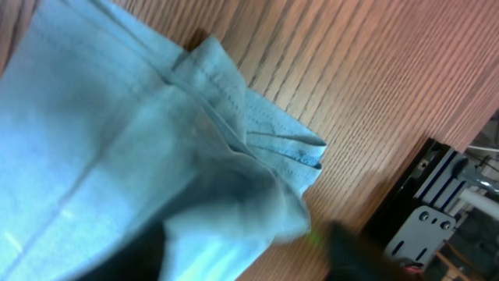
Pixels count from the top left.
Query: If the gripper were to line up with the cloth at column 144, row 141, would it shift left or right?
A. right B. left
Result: B.
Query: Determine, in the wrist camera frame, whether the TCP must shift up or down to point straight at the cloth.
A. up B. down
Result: A.
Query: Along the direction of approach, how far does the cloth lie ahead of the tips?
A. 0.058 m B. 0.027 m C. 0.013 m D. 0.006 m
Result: A.
